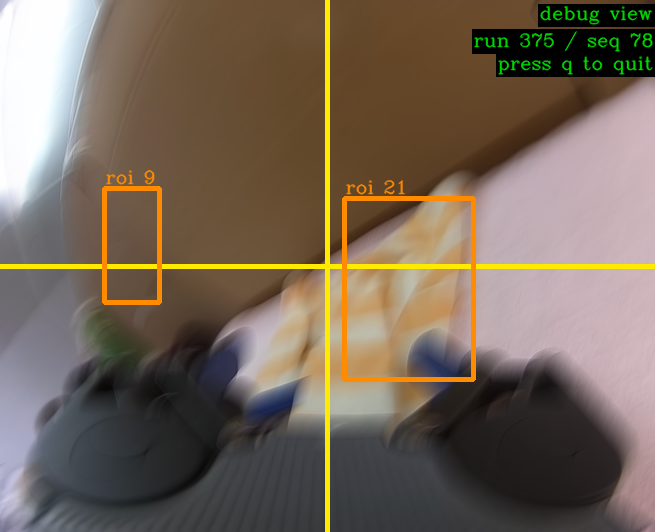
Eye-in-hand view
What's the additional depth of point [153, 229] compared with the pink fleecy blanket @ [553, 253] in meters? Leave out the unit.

0.323

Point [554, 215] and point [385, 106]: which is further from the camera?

point [385, 106]

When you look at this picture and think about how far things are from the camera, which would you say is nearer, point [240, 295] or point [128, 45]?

point [128, 45]

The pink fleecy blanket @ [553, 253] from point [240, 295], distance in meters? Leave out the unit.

0.480

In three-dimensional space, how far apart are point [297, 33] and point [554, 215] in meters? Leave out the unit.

0.254

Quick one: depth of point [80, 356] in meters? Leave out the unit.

1.610

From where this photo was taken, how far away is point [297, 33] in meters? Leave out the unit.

0.214

